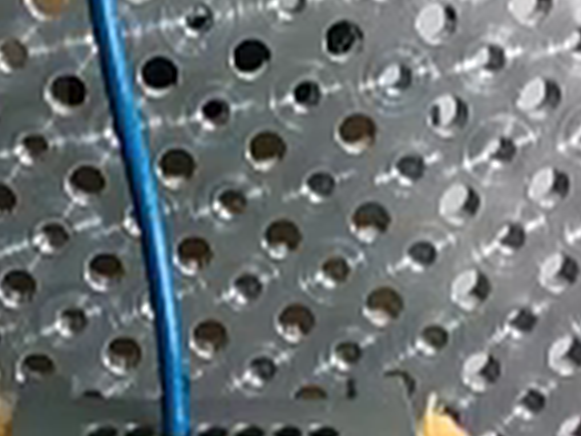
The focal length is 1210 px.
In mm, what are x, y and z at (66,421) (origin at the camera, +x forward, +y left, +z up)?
(119, 22, -20)

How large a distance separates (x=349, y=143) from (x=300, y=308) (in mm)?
39

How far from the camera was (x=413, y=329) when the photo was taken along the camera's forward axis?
0.278 metres

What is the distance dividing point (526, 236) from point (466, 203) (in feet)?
0.050

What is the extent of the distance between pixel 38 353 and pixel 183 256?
3.9 cm

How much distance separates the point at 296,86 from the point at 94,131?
0.148ft

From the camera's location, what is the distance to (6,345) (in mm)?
268

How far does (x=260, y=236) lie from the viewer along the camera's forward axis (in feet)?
0.884

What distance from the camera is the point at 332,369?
27.8cm

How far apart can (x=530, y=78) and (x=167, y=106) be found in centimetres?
7.9

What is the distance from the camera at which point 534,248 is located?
0.278 meters

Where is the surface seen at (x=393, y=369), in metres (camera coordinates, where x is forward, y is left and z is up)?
(0.281, -0.024, -0.035)

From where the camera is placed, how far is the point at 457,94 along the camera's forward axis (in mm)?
268

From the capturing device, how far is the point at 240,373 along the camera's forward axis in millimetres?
276

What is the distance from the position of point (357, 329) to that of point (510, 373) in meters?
0.038

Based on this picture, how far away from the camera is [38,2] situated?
0.254 m

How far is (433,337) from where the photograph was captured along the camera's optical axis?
0.929 ft

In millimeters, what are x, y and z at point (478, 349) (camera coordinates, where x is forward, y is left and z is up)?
(281, -43, -30)
